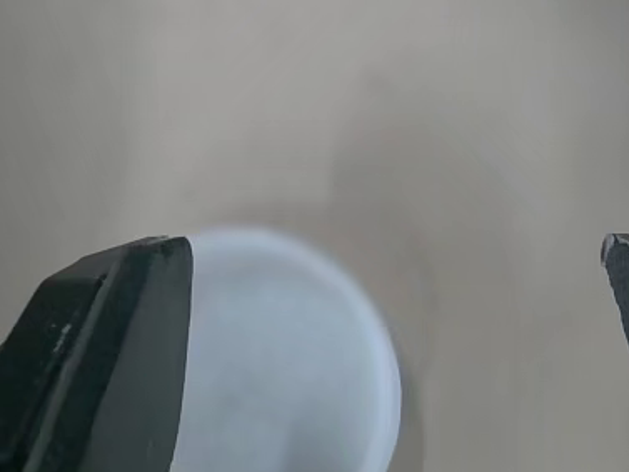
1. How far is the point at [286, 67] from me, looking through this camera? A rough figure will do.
about 15 centimeters
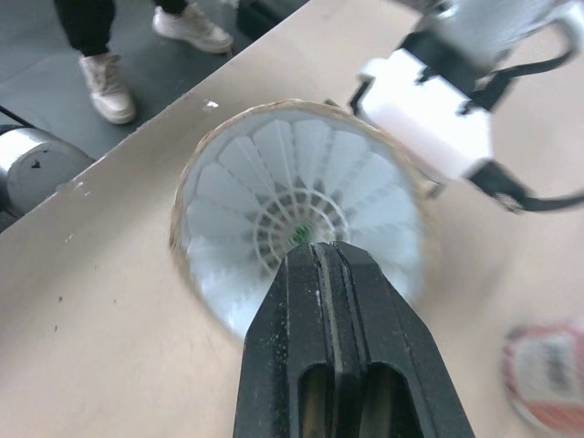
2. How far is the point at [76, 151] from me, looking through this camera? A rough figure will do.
about 34 centimeters
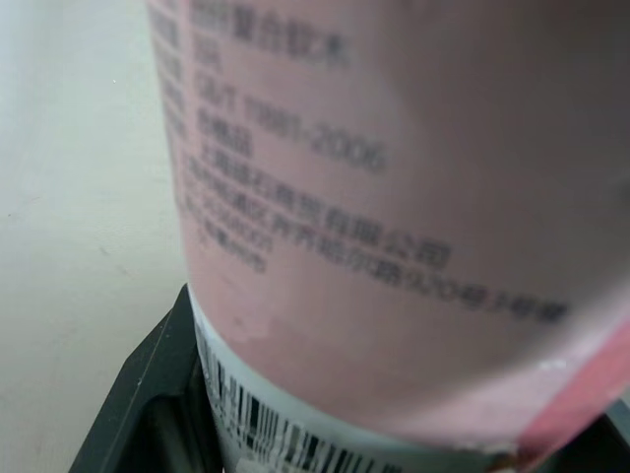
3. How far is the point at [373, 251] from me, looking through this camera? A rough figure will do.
about 5 centimeters
